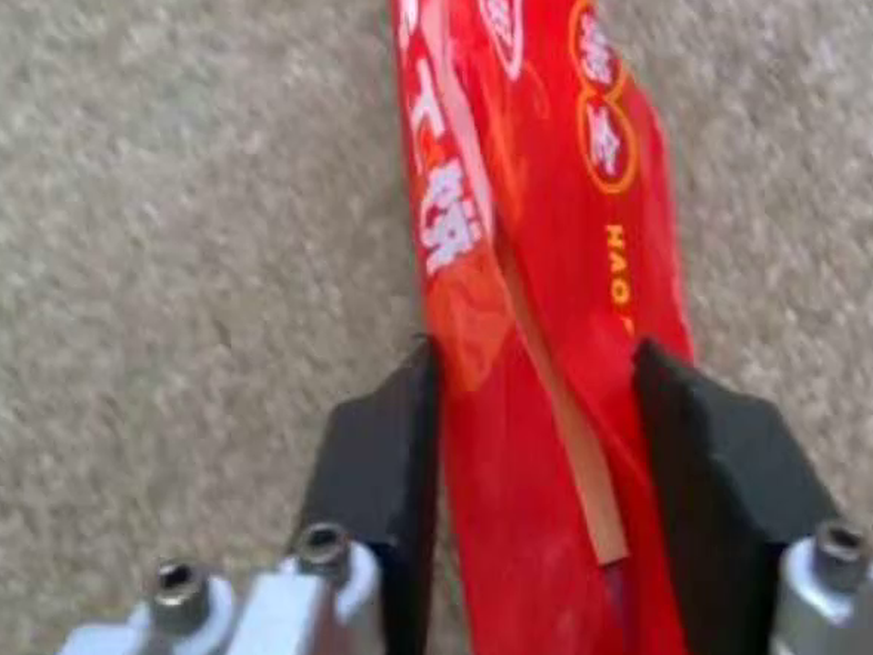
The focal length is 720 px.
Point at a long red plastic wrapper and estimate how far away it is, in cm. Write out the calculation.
Position in the image: (541, 208)
Opposite edges: (439, 340), (680, 309)
Span in the image = sqrt((680 - 439)^2 + (340 - 309)^2) = 243 px
Real span: about 4.4 cm
Depth = focal length * real span / span in the image = 720 * 4.4 / 243 = 13.0 cm
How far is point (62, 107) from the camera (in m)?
0.144
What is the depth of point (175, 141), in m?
0.145
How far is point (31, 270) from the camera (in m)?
0.135
